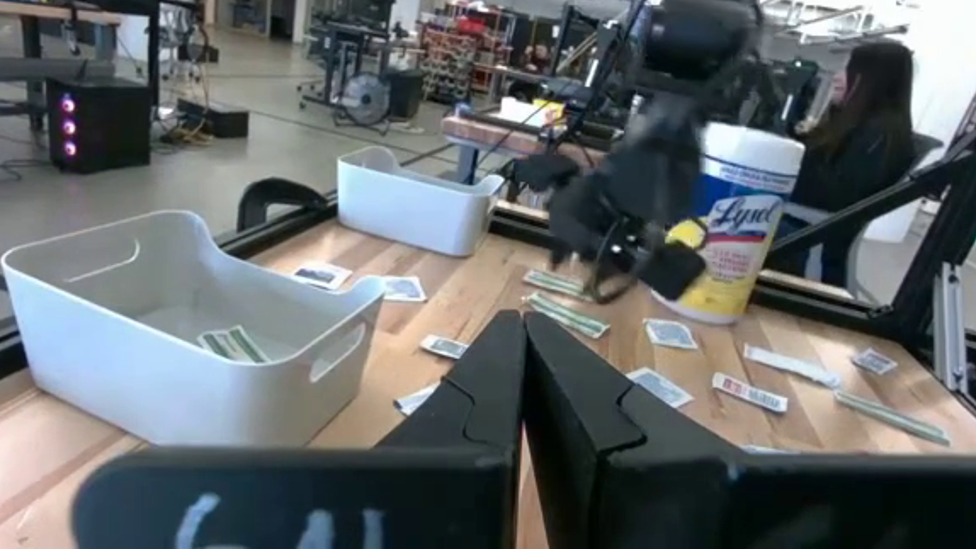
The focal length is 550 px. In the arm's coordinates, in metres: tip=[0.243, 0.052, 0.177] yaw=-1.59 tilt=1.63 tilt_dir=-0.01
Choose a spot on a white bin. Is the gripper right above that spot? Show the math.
White bin: pixel (124, 286)
Spot straight below the gripper: below the picture
Gap right in the picture ≈ -0.243 m
Gap up in the picture ≈ 0.267 m
Picture right, in the arm's axes = (cos(yaw), sin(yaw)) = (cos(-1.59), sin(-1.59)) = (-0.019, -1.000)
Picture up, in the arm's axes = (-sin(yaw), cos(yaw)) = (1.000, -0.019)
Move = gap right × picture right + gap up × picture up = -0.243 × (-0.019, -1.000) + 0.267 × (1.000, -0.019) = (0.272, 0.238) m
Target = tip + move = (0.243, 0.052) + (0.272, 0.238) = (0.515, 0.290) m
Length of the move = √(0.272² + 0.238²) = 0.361 m
Lined up (within 0.02 m)? 0.361 ≥ 0.02, so no
